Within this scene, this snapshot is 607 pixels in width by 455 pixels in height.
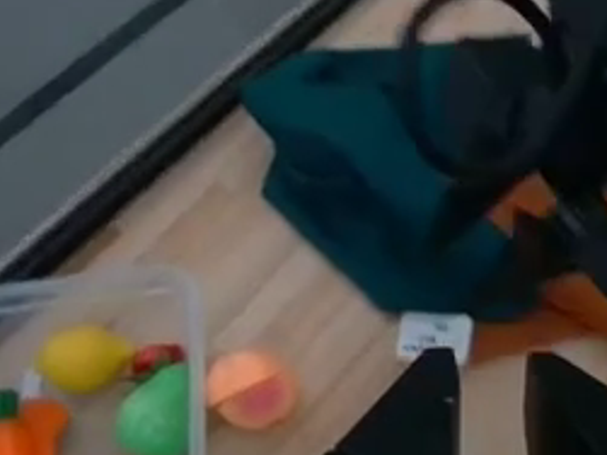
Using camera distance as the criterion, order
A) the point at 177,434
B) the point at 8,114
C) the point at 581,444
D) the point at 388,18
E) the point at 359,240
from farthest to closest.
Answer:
the point at 8,114 → the point at 388,18 → the point at 359,240 → the point at 177,434 → the point at 581,444

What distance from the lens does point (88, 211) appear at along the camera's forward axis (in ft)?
2.048

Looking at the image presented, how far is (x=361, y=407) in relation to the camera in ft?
1.698

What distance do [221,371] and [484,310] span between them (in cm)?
18.2

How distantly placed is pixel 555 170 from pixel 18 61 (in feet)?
6.402

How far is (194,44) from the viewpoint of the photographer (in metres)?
2.059

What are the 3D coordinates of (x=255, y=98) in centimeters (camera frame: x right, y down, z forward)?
(-3.3, -9.6, 59.8)

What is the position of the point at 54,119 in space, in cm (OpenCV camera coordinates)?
(-57.4, -25.0, 195.5)

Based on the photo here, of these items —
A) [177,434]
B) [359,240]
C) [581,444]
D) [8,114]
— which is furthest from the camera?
[8,114]

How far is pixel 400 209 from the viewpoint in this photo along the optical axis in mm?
546

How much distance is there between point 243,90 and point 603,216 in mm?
342

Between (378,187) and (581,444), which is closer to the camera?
(581,444)

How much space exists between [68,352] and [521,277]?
0.990ft

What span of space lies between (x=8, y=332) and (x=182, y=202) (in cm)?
15.5

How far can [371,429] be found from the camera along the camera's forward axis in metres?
0.079

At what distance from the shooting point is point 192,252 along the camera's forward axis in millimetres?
606

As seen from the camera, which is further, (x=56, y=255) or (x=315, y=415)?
(x=56, y=255)

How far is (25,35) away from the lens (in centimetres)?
215.2

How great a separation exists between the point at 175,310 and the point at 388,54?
0.949ft

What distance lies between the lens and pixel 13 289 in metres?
0.527

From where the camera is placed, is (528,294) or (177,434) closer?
(177,434)

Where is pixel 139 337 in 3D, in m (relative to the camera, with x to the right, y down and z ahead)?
(-0.113, 0.078, 0.572)

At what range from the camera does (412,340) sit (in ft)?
1.762
